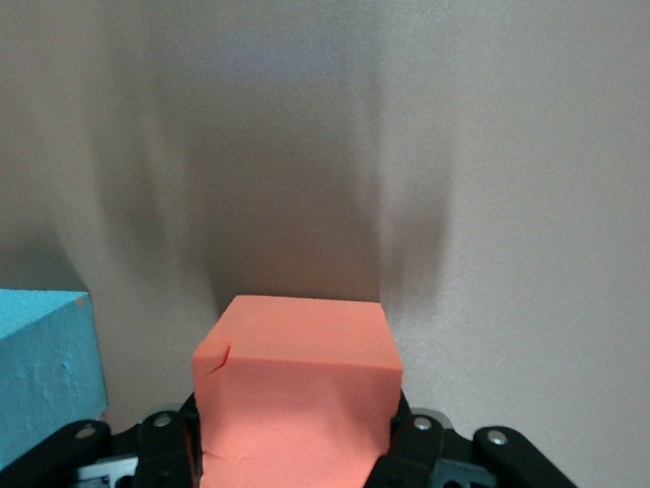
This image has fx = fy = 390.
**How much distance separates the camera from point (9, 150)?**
The distance from the camera to point (9, 150) comes out to 16.6 centimetres.

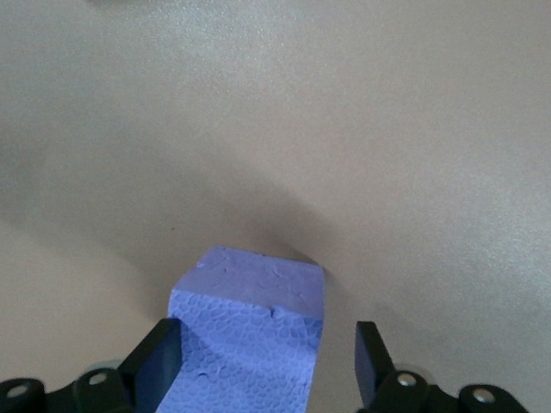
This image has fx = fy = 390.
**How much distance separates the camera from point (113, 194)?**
The distance from the camera to point (113, 194) comes out to 20.9 centimetres.

